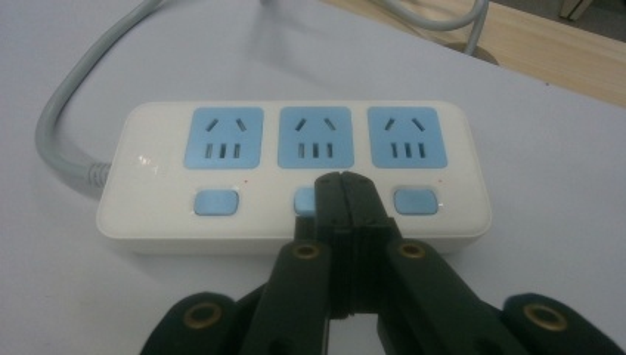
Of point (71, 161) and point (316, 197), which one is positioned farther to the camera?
point (71, 161)

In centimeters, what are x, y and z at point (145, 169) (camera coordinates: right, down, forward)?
(-7.4, -0.4, 14.1)

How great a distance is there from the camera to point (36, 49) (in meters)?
0.213

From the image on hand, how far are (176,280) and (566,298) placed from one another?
180 mm

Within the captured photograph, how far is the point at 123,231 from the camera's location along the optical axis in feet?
0.422

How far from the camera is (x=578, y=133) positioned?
186 millimetres

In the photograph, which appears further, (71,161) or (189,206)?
(71,161)

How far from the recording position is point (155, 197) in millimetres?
135

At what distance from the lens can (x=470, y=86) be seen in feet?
0.662

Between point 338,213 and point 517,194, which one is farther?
point 517,194

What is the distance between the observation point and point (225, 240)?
0.424 feet

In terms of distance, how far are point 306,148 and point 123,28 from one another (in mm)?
174

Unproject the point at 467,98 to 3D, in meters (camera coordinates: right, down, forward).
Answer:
(0.097, -0.050, 0.198)

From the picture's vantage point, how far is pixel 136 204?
13.4cm

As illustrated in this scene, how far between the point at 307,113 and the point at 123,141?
0.087 m

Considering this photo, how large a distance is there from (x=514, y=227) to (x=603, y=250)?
42 mm

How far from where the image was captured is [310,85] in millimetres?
201
